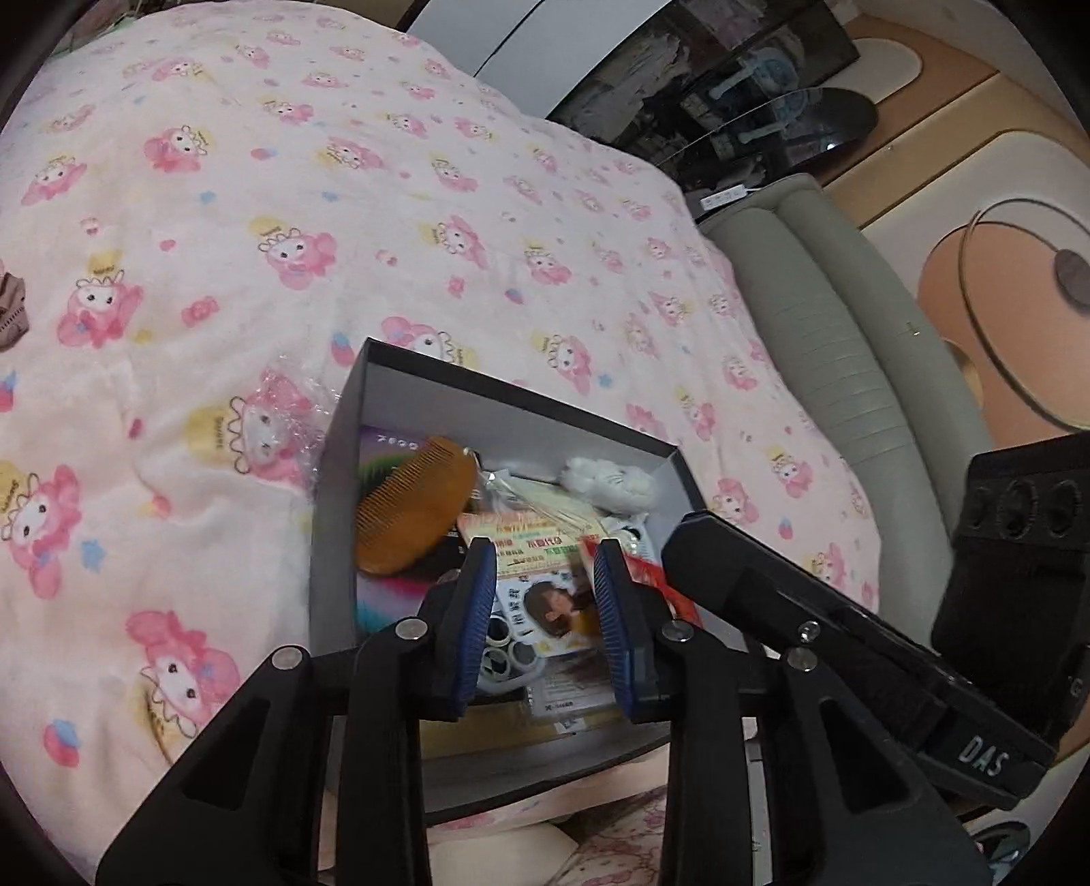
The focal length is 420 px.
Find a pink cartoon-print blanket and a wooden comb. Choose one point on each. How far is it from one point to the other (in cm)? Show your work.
Pink cartoon-print blanket: pixel (232, 192), depth ≈ 28.1 cm
Wooden comb: pixel (410, 533), depth ≈ 23.6 cm
Gap across the image ≈ 39.1 cm
Depth gap = 28.1 - 23.6 = 4.5 cm
Distance = sqrt(gap across the image^2 + depth gap^2) = sqrt(39.1^2 + 4.5^2) = 39.4 cm
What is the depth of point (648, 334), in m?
0.688
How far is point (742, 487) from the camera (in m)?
0.588
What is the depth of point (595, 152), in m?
1.008
